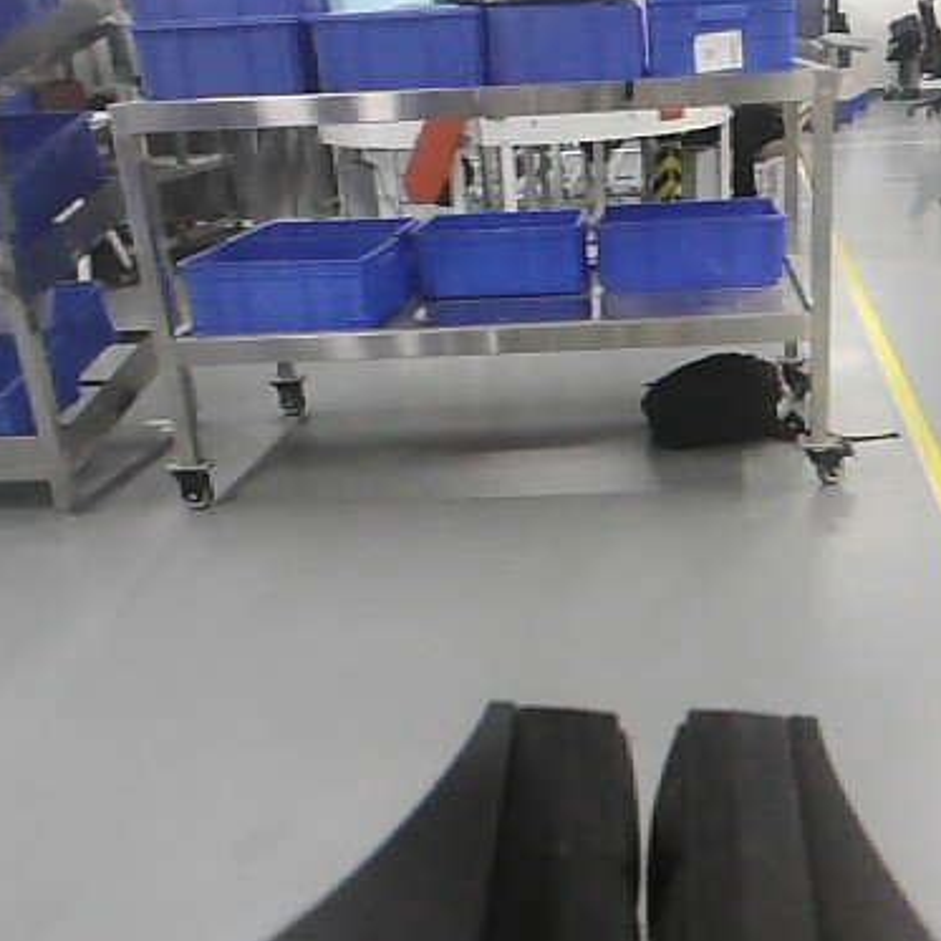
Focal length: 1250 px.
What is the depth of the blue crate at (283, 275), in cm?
270.4
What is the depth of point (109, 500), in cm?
279.2
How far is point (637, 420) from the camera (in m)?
3.13
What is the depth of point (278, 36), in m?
2.44
